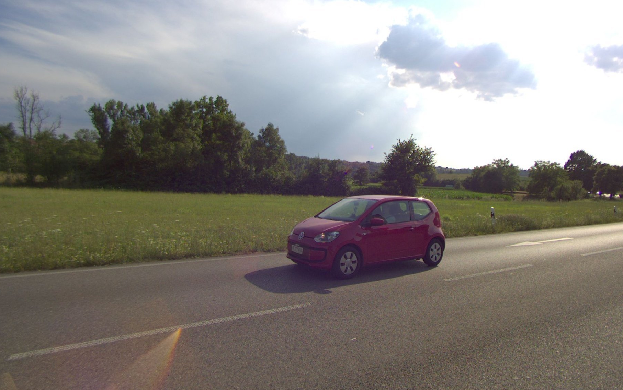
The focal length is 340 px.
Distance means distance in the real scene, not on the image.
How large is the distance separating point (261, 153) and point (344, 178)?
1216 centimetres

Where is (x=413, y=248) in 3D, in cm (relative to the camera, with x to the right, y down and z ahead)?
(210, 106, 692)

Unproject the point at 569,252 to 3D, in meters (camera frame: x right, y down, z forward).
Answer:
(6.92, 1.48, 8.95)

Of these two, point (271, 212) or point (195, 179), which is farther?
point (195, 179)

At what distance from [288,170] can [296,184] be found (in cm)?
254

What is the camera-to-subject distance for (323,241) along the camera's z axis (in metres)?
6.92

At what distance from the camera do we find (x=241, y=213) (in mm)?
14515

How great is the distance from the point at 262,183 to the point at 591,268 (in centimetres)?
3903

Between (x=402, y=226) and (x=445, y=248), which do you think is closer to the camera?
(x=402, y=226)

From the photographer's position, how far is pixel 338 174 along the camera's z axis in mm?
47949

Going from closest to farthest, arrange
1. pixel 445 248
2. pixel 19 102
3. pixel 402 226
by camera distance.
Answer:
pixel 402 226 → pixel 445 248 → pixel 19 102

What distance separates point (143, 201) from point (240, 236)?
10756mm

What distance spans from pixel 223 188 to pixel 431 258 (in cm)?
3614

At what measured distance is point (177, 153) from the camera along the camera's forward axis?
4109cm

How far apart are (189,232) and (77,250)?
2.25m

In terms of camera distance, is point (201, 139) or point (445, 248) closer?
point (445, 248)

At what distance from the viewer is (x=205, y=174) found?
41.7 m

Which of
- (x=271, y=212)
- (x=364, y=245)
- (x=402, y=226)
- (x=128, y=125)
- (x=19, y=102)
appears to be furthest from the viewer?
(x=19, y=102)

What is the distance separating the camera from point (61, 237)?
24.4ft

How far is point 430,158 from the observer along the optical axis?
52.1 m

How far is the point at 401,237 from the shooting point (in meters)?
6.76

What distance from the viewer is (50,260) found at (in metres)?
6.67

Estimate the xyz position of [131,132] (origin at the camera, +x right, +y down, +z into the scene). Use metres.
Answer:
(-20.60, -6.91, 39.09)
